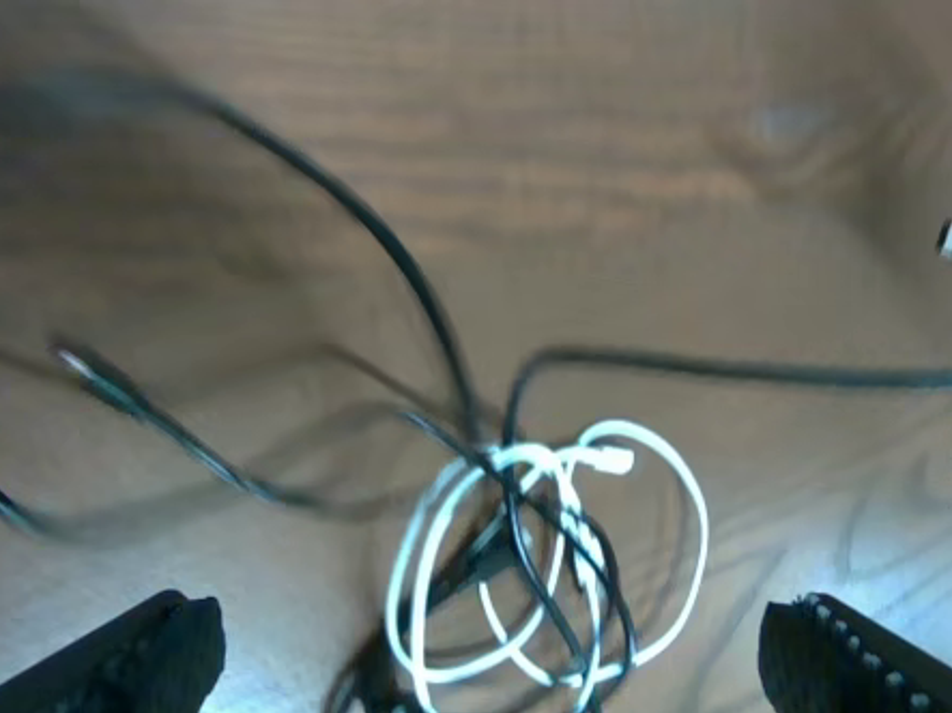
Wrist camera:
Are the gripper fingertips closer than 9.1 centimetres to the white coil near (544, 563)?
No.
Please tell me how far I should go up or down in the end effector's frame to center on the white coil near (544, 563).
Down 11.7 centimetres.
